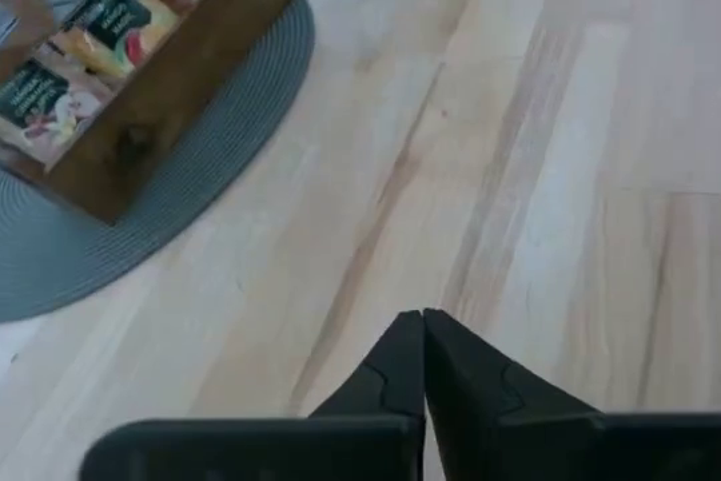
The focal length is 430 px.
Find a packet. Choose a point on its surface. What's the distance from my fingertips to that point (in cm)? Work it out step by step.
Where the fingertips would meet: at (417, 321), depth: about 11.0 cm
Packet: at (36, 111), depth: about 26.2 cm
Forward = object depth - fingertip depth = 26.2 - 11.0 = 15.2 cm
Right of the fingertips: about -21.9 cm
Down from the fingertips: about -10.1 cm
Straight-line distance = sqrt(forward^2 + right^2 + down^2) = sqrt(15.2^2 + (-21.9)^2 + (-10.1)^2) = 28.5 cm
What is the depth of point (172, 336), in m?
0.221
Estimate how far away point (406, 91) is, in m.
0.249
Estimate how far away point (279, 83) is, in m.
0.298
